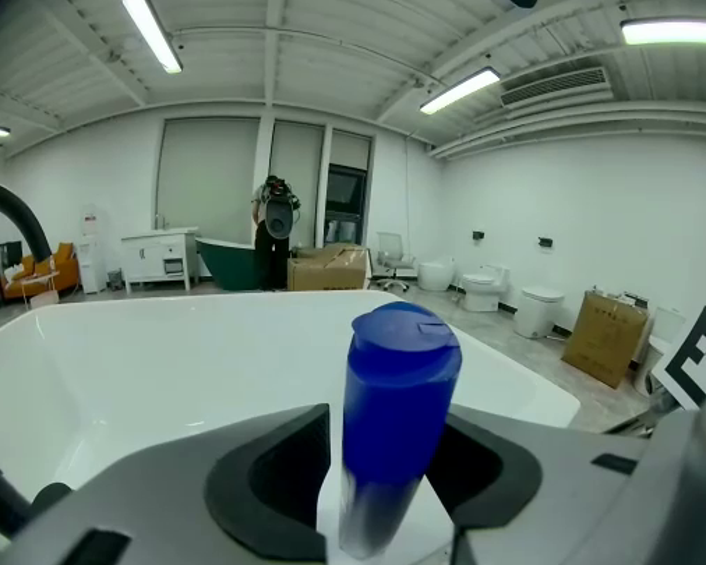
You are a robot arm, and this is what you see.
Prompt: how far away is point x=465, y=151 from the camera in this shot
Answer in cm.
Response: about 320.9 cm

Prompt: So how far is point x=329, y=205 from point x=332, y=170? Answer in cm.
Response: about 61.7 cm

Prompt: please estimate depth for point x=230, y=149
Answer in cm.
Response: about 288.7 cm

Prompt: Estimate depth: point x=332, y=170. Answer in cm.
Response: about 352.9 cm

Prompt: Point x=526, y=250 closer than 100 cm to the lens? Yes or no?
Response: no

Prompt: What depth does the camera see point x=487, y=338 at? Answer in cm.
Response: about 170.7 cm

